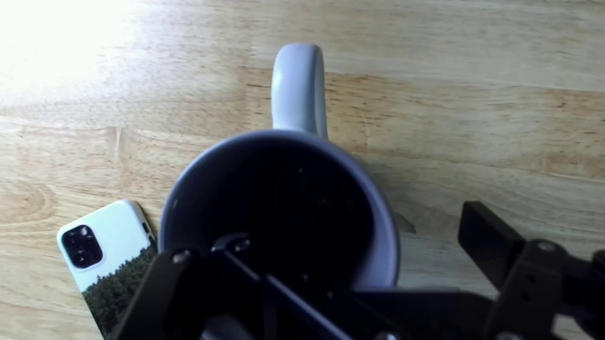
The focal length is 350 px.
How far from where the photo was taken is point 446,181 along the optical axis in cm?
22.9

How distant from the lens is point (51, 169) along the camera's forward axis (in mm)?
275

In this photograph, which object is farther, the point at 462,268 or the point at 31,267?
the point at 31,267

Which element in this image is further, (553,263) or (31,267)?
(31,267)

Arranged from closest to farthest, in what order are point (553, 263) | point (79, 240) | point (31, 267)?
point (553, 263) → point (79, 240) → point (31, 267)

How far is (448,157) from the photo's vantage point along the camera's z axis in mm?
227

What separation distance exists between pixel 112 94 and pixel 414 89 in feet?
0.714

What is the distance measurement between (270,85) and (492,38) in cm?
14.4

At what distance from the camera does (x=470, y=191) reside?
22.8 centimetres

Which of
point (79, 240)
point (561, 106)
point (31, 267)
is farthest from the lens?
point (31, 267)

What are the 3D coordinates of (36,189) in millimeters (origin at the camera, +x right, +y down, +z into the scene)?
(-216, 14, 280)

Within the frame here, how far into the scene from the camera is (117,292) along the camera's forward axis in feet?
0.881

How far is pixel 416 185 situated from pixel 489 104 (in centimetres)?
6.8

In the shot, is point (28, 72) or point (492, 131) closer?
point (492, 131)

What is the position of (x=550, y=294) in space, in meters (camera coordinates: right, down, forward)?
(0.061, 0.031, 0.086)

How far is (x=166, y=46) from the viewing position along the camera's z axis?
249 mm

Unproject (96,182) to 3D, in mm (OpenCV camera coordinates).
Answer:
(-162, 8, 270)

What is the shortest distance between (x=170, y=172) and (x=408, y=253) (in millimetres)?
182

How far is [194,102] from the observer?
0.250m

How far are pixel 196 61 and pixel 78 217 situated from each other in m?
0.158

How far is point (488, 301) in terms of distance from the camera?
0.306 feet

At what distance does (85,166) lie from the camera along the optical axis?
0.887ft

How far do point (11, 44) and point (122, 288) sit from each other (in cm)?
20.7
